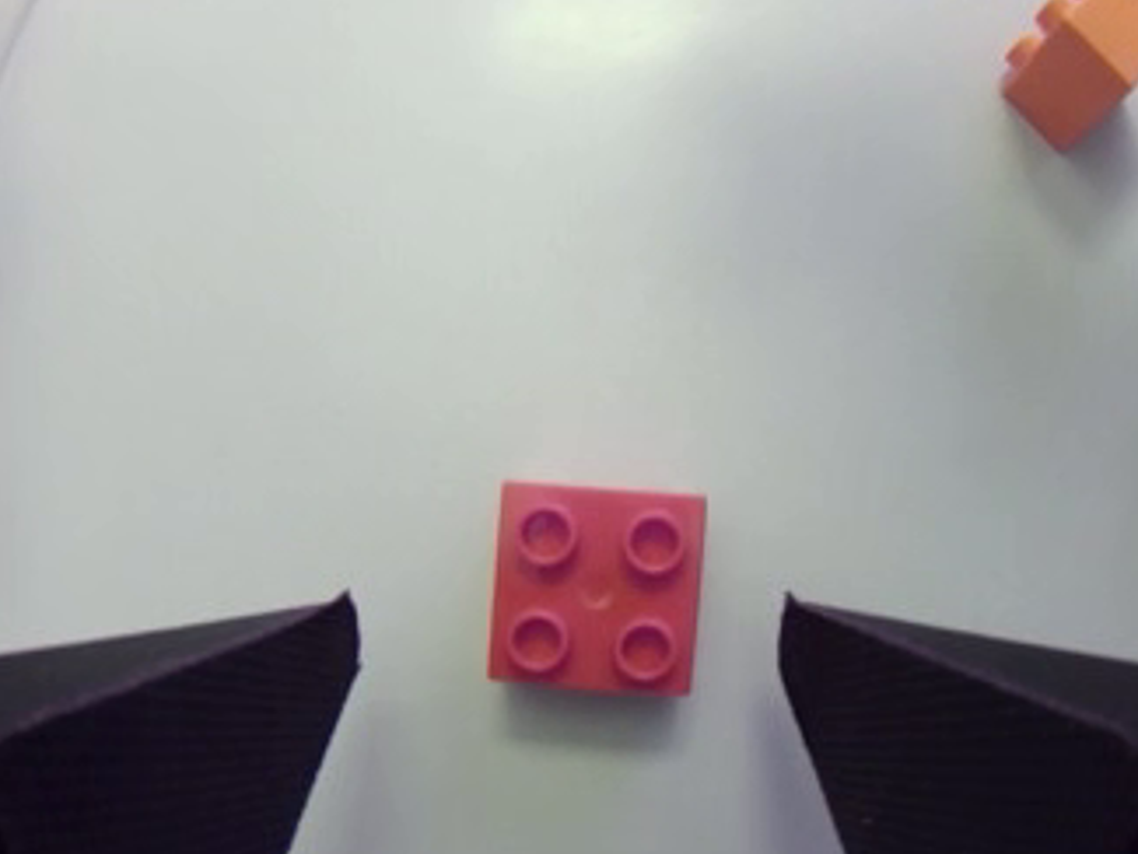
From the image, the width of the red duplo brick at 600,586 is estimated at 3.1 cm.
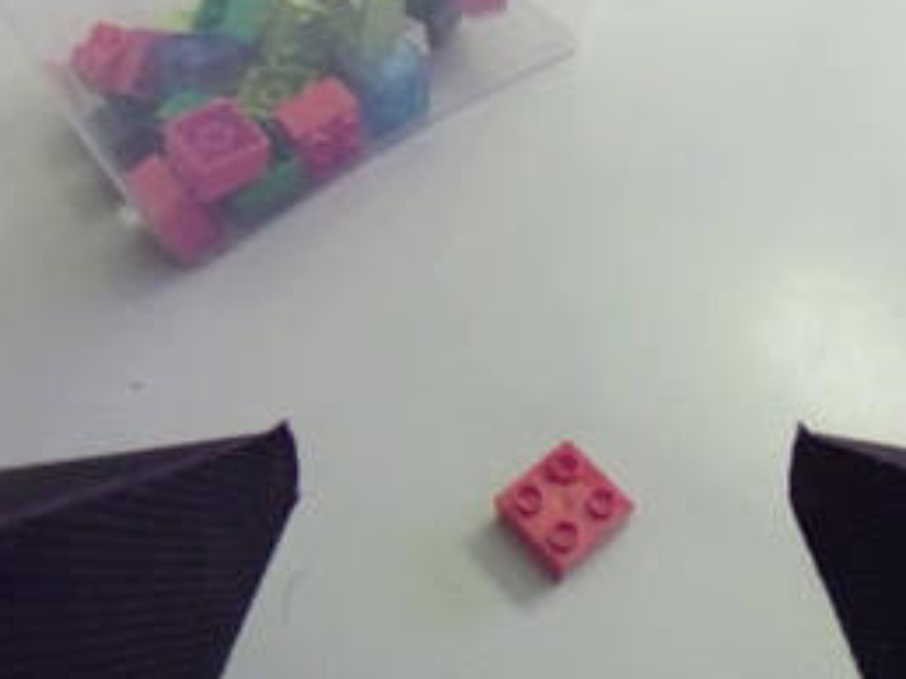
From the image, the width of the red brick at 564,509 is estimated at 3.4 cm.
